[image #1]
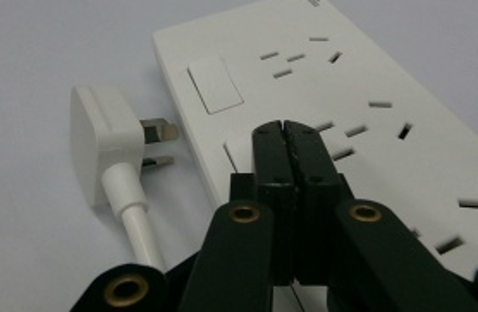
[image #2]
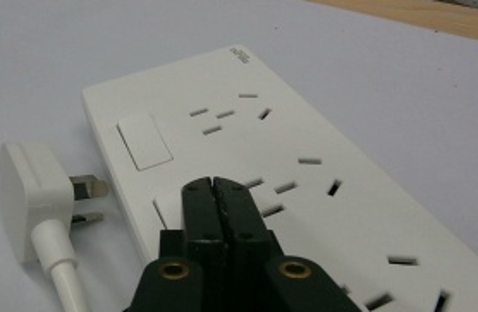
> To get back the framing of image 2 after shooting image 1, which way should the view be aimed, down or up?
up
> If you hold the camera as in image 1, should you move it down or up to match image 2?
up
